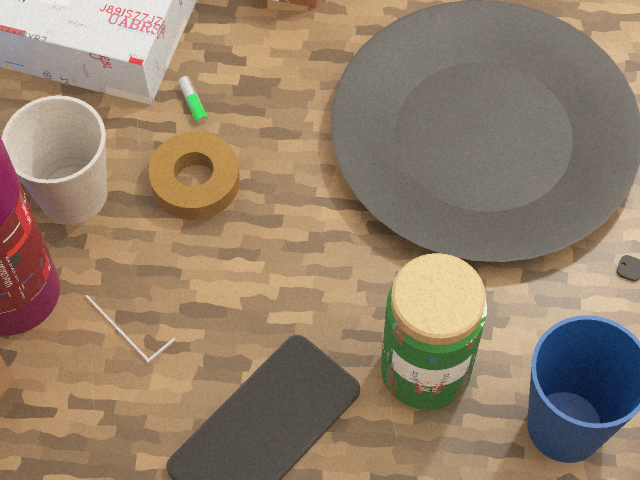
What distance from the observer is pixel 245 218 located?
1.019m

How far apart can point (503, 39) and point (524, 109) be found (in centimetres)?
6.9

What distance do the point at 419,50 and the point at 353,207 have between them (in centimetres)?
15.8

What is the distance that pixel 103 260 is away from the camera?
39.46 inches

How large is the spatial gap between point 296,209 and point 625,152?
26.8cm

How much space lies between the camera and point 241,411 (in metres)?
0.934

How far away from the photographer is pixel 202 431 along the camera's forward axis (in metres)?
0.927

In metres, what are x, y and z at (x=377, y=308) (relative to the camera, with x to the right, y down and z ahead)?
(0.044, 0.053, 0.982)

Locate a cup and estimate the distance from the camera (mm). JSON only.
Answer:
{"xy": [57, 153], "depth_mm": 1022}

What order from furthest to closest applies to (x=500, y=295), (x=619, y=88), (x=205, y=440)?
(x=619, y=88), (x=500, y=295), (x=205, y=440)

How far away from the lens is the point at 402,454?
0.927 metres

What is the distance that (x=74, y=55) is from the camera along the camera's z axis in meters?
1.038

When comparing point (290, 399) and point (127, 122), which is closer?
point (290, 399)

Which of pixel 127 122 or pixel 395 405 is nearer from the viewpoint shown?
pixel 395 405

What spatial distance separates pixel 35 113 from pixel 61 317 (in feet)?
0.517

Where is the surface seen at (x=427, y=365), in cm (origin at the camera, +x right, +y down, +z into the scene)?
(7.3, 8.5, 86.3)

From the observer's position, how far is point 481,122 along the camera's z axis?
1.056m

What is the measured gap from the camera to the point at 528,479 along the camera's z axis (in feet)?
3.010
